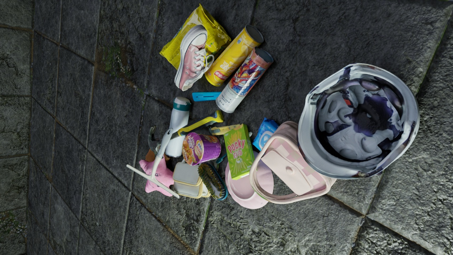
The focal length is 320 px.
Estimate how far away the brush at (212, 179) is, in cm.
110.5
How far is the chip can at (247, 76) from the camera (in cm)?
98.4
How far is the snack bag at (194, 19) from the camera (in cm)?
108.1
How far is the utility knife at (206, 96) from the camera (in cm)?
112.9
